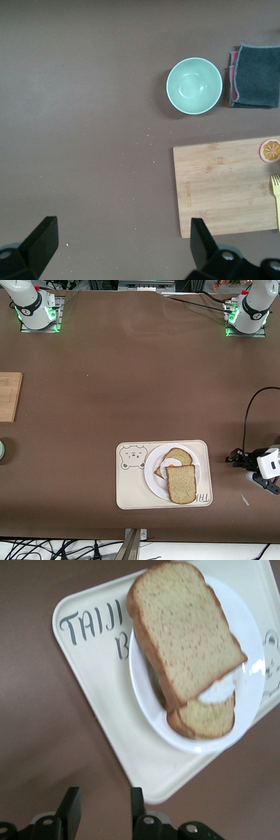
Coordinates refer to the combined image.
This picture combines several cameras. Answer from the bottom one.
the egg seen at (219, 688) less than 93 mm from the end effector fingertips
nope
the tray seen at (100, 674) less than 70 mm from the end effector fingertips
nope
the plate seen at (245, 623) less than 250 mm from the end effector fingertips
nope
